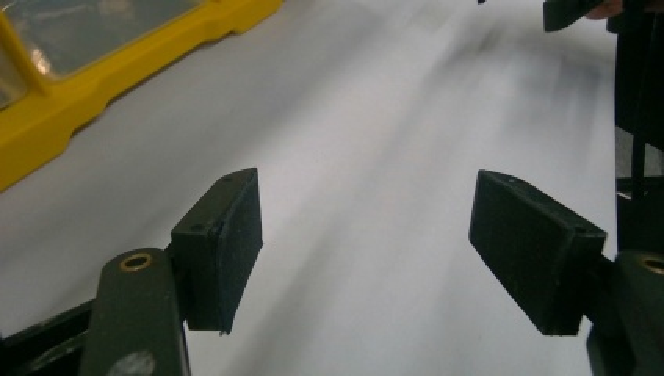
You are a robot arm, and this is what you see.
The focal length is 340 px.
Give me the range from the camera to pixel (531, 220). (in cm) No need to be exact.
8 centimetres
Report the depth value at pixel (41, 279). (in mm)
137 millimetres
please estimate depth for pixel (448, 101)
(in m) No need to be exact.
0.26 metres
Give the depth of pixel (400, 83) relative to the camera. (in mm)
258 millimetres
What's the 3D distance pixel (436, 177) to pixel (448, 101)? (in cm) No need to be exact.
8 centimetres
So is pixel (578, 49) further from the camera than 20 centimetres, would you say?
yep
